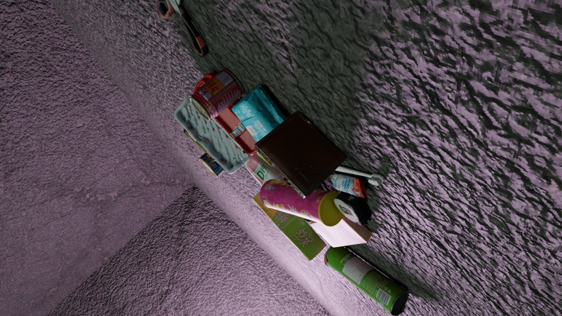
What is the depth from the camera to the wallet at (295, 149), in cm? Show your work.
Edge pixels: (276, 127), (326, 178)
Physical span parallel to the image plane ≈ 12.0 cm
Apparent span = √((326 - 276)² + (178 - 127)²) = 71 px
Focal length ≈ 400 px
Depth = focal length · physical span / apparent span = 400 · 12.0 / 71 = 67.6 cm
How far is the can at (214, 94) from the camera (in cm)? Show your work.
Edge pixels: (197, 109), (236, 78)
Physical span parallel to the image plane ≈ 10.2 cm
Apparent span = √((236 - 197)² + (109 - 78)²) = 50 px
Depth = focal length · physical span / apparent span = 400 · 10.2 / 50 = 81.6 cm
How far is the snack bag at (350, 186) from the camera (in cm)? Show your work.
Edge pixels: (329, 178), (366, 189)
Physical span parallel to the image plane ≈ 6.8 cm
Apparent span = √((366 - 329)² + (189 - 178)²) = 39 px
Depth = focal length · physical span / apparent span = 400 · 6.8 / 39 = 69.7 cm
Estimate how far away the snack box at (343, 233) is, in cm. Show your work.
Edge pixels: (308, 222), (371, 235)
Physical span parallel to the image plane ≈ 14.5 cm
Apparent span = √((371 - 308)² + (235 - 222)²) = 64 px
Depth = focal length · physical span / apparent span = 400 · 14.5 / 64 = 90.6 cm
